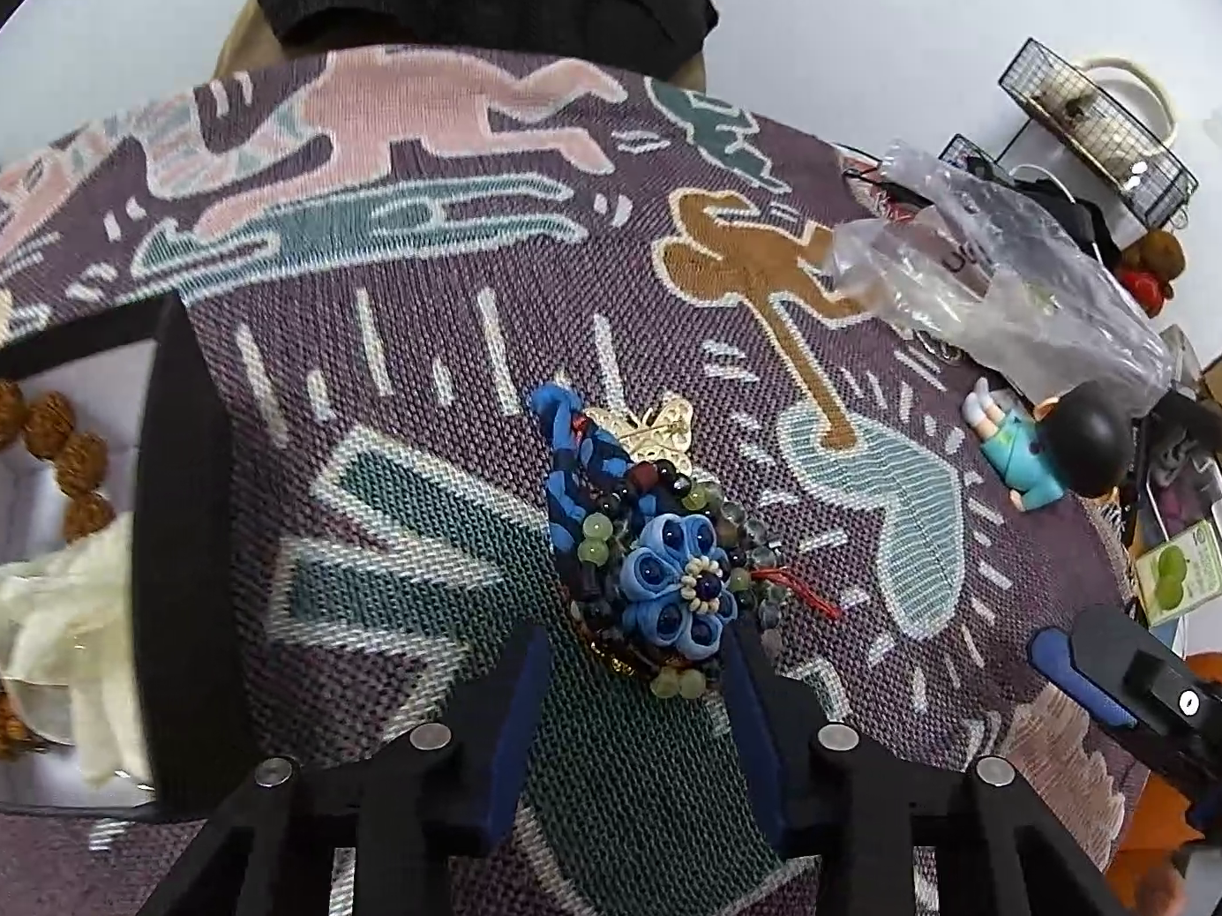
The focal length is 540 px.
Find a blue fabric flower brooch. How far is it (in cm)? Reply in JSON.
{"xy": [662, 562], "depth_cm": 13.8}
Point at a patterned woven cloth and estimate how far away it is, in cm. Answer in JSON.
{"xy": [393, 239], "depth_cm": 19.6}
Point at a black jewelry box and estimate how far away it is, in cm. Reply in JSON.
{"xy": [167, 442], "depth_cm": 8.4}
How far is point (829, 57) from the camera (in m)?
0.720
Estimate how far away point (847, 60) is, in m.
0.694
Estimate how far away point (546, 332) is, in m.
0.198
